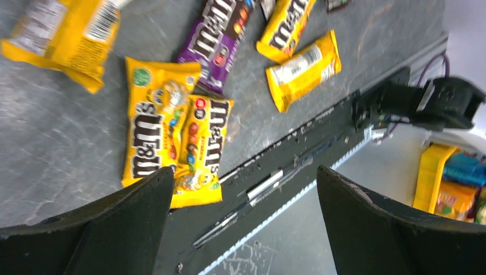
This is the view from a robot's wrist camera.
direction to move the glossy yellow candy packet at (294, 77) to reach the yellow candy bag at (63, 34), left or right: left
The correct sideways move for the gripper to avoid the purple bag at (211, 45) is to the right.
